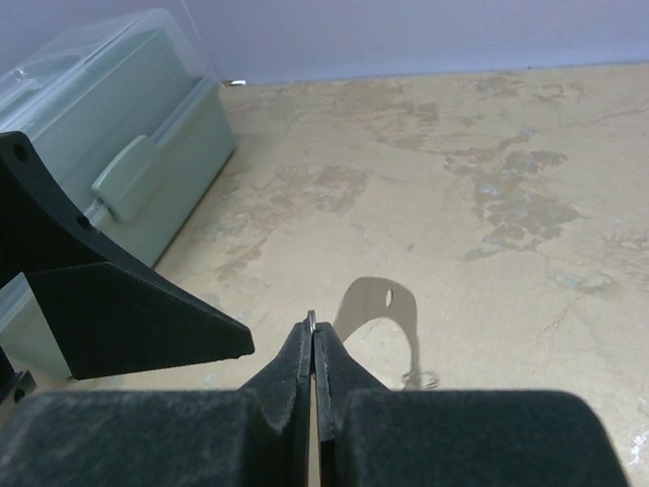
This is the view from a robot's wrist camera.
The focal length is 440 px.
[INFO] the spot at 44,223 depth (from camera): 14.9 centimetres
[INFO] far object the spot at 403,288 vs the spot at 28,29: The spot at 28,29
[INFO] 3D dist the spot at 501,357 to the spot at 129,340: 28.2 centimetres
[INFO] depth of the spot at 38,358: 41.4 centimetres
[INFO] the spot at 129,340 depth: 16.8 centimetres
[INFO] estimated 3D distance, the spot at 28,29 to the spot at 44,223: 59.3 centimetres
